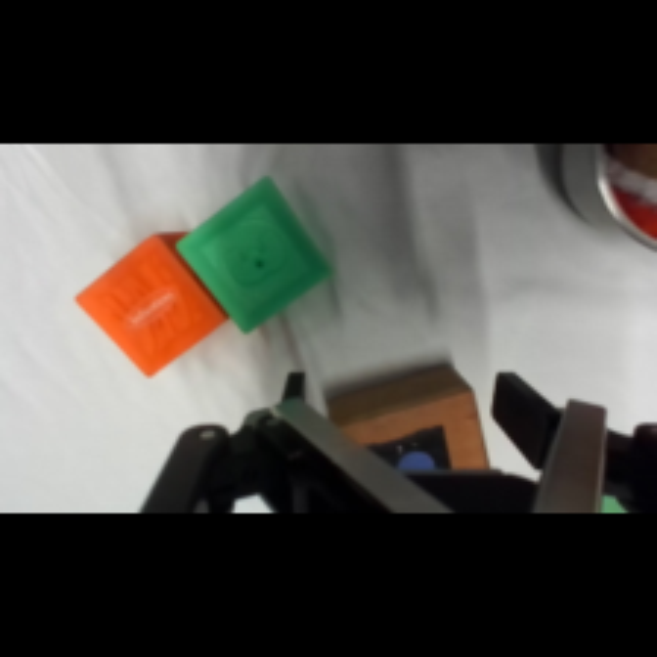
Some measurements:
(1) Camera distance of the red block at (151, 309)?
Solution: about 0.175 meters
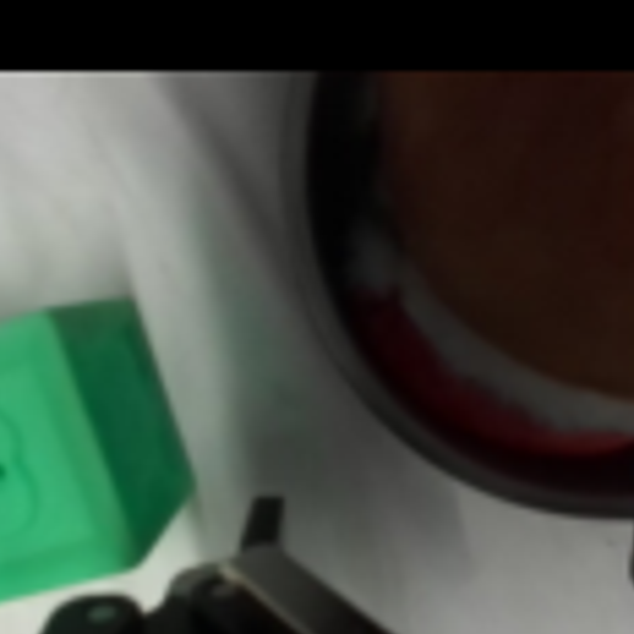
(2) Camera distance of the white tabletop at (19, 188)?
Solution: about 0.180 meters
